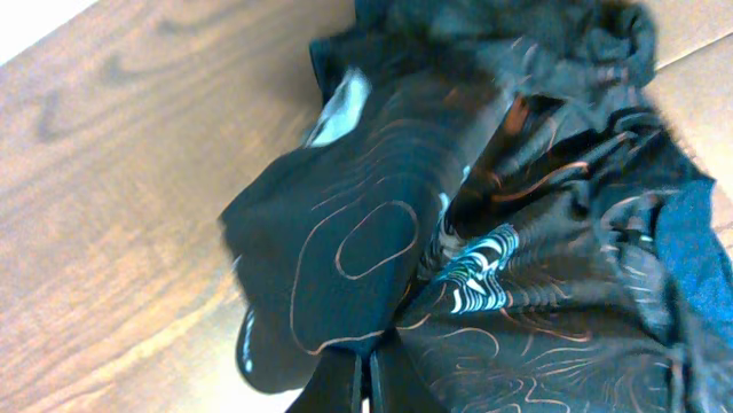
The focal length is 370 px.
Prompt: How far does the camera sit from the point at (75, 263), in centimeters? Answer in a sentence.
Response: The point at (75, 263) is at a depth of 38.8 centimeters.

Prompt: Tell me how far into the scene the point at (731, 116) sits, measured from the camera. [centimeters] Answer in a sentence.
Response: The point at (731, 116) sits 39.9 centimeters from the camera.

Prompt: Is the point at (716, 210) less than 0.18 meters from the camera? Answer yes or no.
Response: No

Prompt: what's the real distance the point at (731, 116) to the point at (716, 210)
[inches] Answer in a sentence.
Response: The distance from the point at (731, 116) to the point at (716, 210) is 4.1 inches.

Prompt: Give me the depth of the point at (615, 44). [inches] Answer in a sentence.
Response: The camera sees the point at (615, 44) at a depth of 14.9 inches.

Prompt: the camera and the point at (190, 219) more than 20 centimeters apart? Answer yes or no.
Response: Yes

